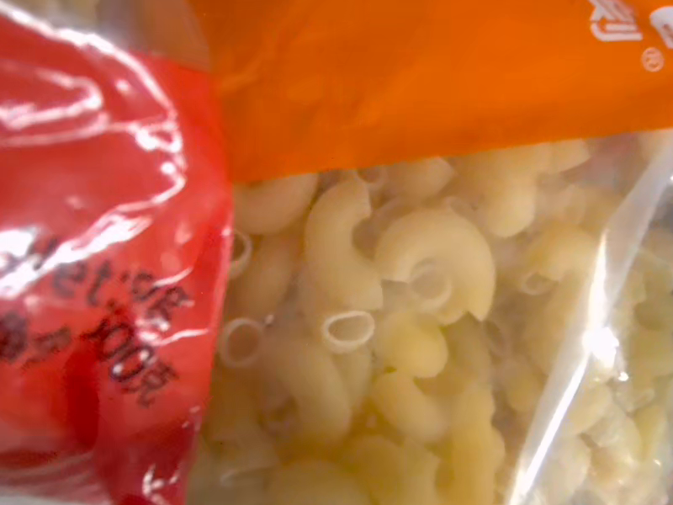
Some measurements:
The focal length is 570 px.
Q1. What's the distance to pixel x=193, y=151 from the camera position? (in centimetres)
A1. I'd say 7.1cm.

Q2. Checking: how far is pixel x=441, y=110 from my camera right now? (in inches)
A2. Estimated at 3.6in.

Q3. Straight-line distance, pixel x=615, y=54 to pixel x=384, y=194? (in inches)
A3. I'd say 2.0in.

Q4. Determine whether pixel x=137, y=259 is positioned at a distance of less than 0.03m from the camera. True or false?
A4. false

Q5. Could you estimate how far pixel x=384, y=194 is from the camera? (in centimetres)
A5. It's roughly 9.2cm from the lens.

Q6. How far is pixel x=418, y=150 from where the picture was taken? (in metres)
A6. 0.090m.

